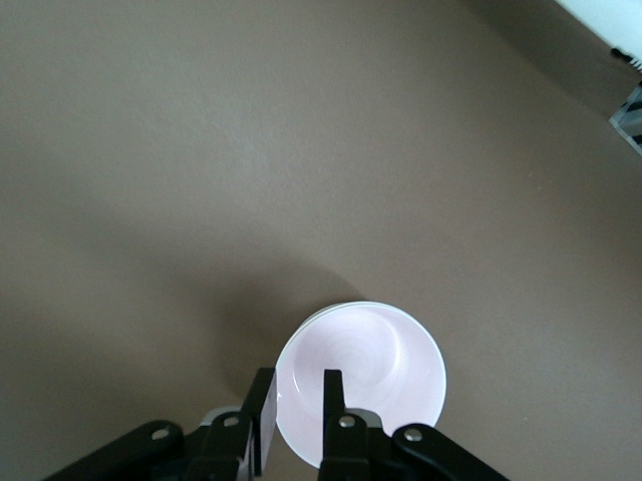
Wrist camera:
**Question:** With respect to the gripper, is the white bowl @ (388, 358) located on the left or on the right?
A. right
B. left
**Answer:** A. right

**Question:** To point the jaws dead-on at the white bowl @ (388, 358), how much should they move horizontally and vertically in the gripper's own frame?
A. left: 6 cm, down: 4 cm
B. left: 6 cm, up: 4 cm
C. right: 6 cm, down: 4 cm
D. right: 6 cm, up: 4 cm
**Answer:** C. right: 6 cm, down: 4 cm

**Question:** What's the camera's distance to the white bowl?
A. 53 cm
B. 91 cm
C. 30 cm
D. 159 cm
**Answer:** C. 30 cm

